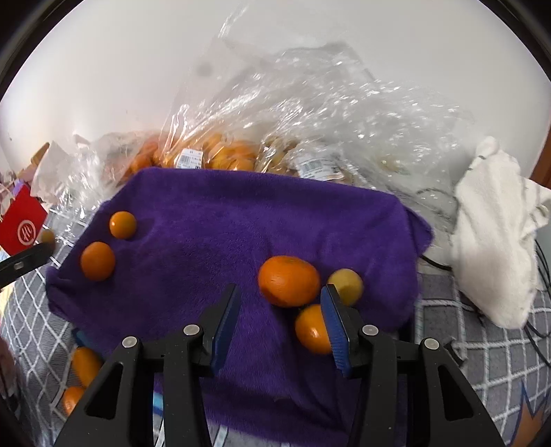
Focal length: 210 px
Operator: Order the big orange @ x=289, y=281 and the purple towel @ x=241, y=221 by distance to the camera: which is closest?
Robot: I'd say the big orange.
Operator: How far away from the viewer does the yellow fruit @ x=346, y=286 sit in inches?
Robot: It's roughly 5.3 inches from the lens.
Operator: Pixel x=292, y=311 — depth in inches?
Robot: The camera is 5.7 inches from pixel x=292, y=311.
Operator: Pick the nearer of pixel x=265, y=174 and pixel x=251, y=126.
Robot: Pixel x=265, y=174, by the look of it.
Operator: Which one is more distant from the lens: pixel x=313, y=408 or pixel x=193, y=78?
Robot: Pixel x=193, y=78 is the farther one.
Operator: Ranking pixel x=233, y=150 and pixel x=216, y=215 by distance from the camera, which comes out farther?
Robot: Probably pixel x=233, y=150.
